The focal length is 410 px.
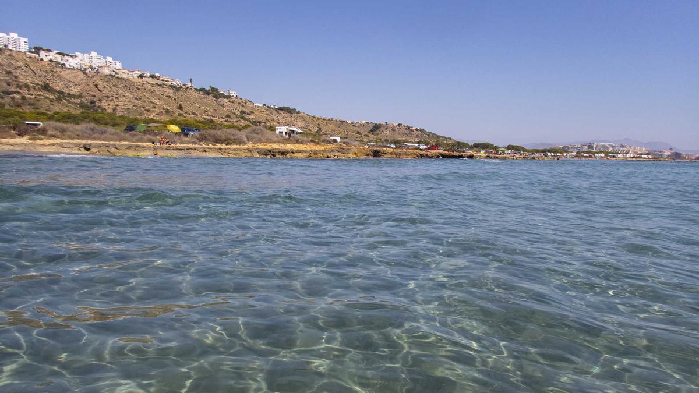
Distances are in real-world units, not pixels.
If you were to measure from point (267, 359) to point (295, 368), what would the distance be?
0.29 meters

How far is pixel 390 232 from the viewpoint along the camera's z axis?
28.1 ft

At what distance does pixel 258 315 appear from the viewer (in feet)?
14.3

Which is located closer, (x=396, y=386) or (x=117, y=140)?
(x=396, y=386)

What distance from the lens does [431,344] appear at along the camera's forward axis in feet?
12.7

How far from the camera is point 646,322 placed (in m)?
4.54

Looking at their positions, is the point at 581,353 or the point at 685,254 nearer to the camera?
the point at 581,353

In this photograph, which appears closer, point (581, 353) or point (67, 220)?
point (581, 353)

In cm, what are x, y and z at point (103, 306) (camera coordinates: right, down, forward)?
(-265, 119, 445)

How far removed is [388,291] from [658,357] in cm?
275

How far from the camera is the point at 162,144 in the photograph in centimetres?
3762

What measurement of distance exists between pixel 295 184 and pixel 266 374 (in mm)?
14728

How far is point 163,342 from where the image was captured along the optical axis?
12.2ft

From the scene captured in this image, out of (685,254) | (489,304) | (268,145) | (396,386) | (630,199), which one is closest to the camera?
(396,386)

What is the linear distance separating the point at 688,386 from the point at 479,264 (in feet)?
10.4

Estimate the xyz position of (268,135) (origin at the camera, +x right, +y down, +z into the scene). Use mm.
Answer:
(-10761, -8023, 54625)

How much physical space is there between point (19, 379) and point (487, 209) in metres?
11.2

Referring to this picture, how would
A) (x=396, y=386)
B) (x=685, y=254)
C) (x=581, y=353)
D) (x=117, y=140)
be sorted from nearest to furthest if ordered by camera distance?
(x=396, y=386) → (x=581, y=353) → (x=685, y=254) → (x=117, y=140)

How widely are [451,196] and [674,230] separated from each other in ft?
22.6

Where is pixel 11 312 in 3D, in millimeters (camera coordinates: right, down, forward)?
(-3408, 1176, 4164)

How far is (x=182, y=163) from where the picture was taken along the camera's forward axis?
1068 inches

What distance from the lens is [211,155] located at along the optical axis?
36781 mm

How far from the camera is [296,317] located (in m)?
4.36
